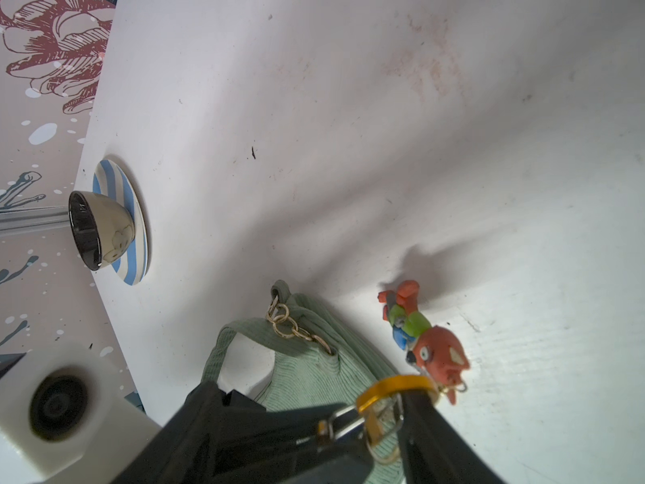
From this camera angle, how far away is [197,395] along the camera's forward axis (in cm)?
8.2

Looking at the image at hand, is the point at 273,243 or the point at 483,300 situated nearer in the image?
the point at 483,300

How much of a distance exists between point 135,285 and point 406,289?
0.50 meters

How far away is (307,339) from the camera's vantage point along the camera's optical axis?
217mm

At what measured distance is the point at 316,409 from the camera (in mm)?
109

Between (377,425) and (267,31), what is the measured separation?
25.9 centimetres

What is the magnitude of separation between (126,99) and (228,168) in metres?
0.23

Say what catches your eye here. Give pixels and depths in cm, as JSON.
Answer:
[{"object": "silver clasp", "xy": [344, 418], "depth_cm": 10.4}]

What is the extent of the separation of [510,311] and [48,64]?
64.1 cm

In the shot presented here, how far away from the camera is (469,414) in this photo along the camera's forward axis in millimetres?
194

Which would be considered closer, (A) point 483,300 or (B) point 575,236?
(B) point 575,236

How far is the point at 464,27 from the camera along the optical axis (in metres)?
0.15

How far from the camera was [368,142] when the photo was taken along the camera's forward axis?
0.628 feet

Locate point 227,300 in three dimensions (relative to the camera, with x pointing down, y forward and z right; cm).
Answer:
(6.6, 32.6, -11.7)

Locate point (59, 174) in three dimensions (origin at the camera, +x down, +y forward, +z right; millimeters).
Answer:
(-140, 565, -586)

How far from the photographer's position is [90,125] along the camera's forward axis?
0.45 meters

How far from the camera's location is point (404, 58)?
168mm

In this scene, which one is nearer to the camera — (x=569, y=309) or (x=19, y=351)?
(x=569, y=309)
